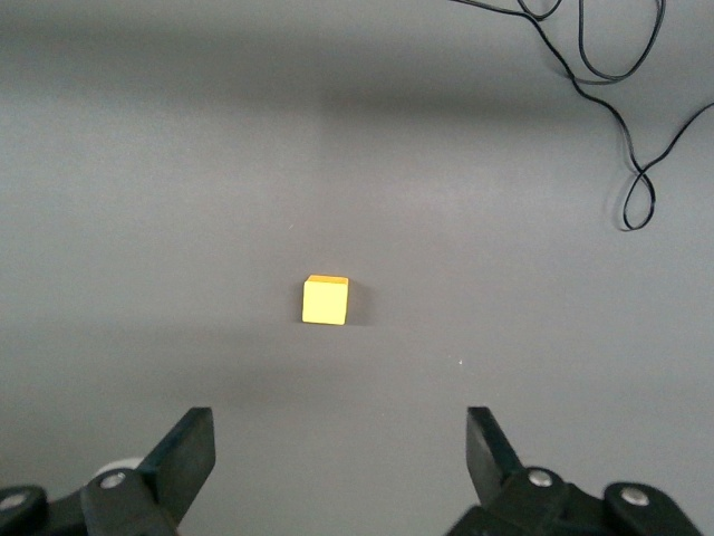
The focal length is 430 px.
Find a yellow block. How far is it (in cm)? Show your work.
Location: (326, 290)
Edges: (304, 298), (346, 301)
Apparent span = √((346 − 304)² + (301 − 298)²) = 42 px
Real span ≈ 5.1 cm
Depth = focal length × real span / apparent span = 430 × 5.1 / 42 = 52.2 cm
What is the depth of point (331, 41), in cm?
52.9
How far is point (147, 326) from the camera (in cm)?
57.5
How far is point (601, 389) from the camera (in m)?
0.583
